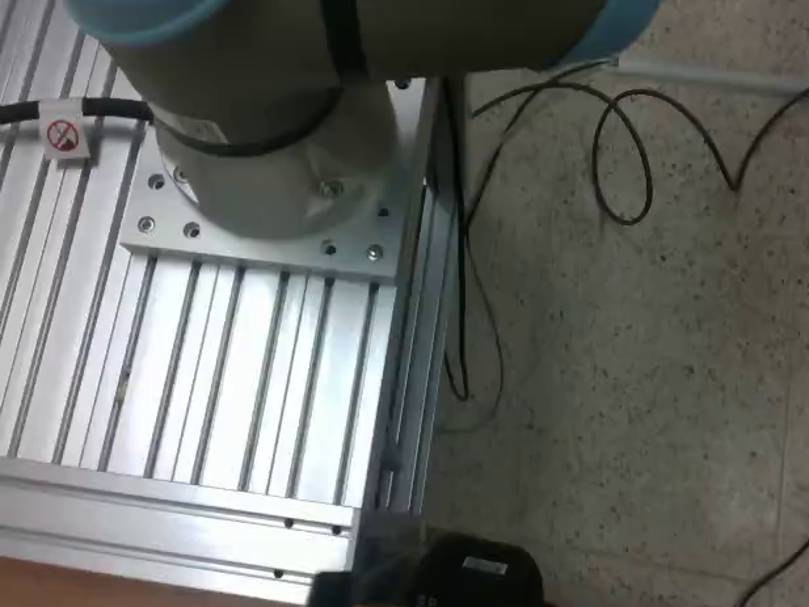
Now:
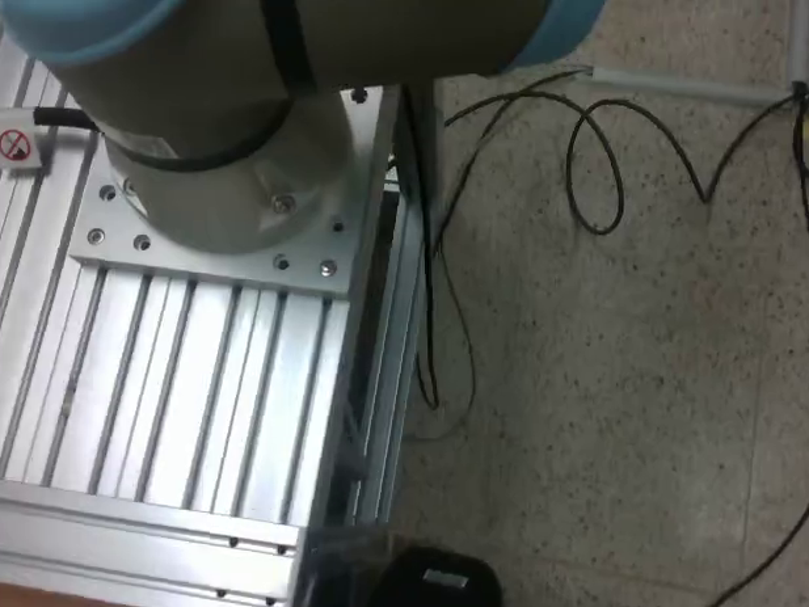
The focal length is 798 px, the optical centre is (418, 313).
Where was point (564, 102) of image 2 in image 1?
[591, 93]
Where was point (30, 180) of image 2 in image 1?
[78, 170]
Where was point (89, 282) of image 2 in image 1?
[140, 269]
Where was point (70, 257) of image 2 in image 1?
[120, 245]
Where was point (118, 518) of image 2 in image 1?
[175, 501]
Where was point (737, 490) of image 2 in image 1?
[770, 479]
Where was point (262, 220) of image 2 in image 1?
[310, 206]
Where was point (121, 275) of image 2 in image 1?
[170, 263]
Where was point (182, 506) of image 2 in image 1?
[238, 489]
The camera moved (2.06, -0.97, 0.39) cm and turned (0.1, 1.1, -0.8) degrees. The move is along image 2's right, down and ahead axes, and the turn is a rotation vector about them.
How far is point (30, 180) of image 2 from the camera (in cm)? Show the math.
Same point in image 1: (78, 170)
Lens distortion: small
With the camera's turn undone = (78, 170) rotated by (-0.1, -1.1, 0.8) degrees = (62, 165)
Shift in x = 62 - 30 = 32 px
Pixels from centre = 62 - 418 = -356 px
Depth = (focal length * move right - pixels from centre * move ahead) / shift = (798 * 2.06 - (-356) * 0.39) / 32 = (1643.88 - (-138.84)) / 32 = 1782.72 / 32 = 55.7 cm
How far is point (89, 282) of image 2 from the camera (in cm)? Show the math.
Same point in image 1: (140, 269)
Lens distortion: small
With the camera's turn undone = (140, 269) rotated by (-0.1, -1.1, 0.8) degrees = (123, 266)
Shift in x = 123 - 89 = 34 px
Pixels from centre = 123 - 418 = -295 px
Depth = (focal length * move right - pixels from centre * move ahead) / shift = (798 * 2.06 - (-295) * 0.39) / 34 = (1643.88 - (-115.05)) / 34 = 1758.93 / 34 = 51.7 cm
